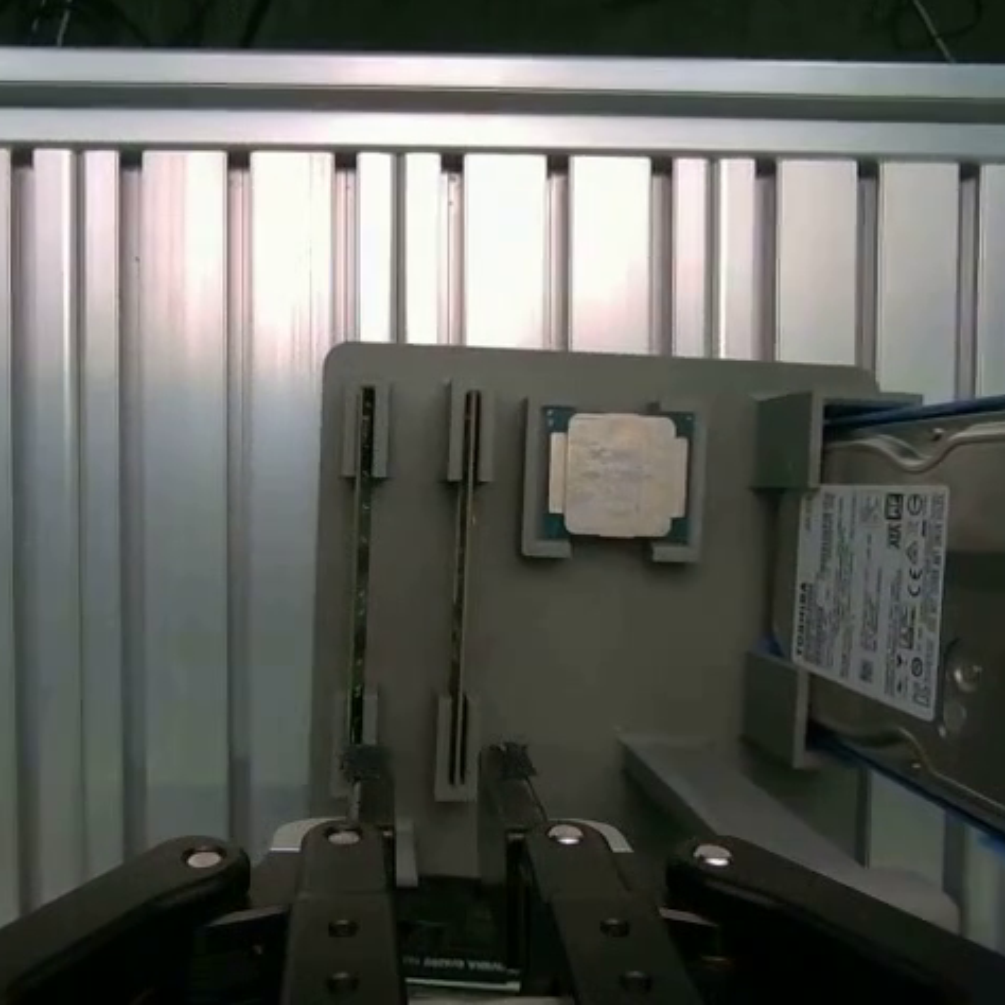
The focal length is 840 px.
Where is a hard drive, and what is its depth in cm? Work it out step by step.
Pixel: (927, 605)
Opposite edges: (923, 416), (923, 787)
Apparent size = 787 − 416 = 371 px
Physical size ≈ 10.1 cm
Distance from the camera = focal length × physical size / apparent size = 840 × 10.1 / 371 = 22.9 cm
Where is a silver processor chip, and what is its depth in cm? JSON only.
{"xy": [622, 475], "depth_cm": 29.5}
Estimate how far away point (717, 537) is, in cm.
30.9
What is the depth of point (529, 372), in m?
0.31
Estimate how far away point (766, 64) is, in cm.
31.5
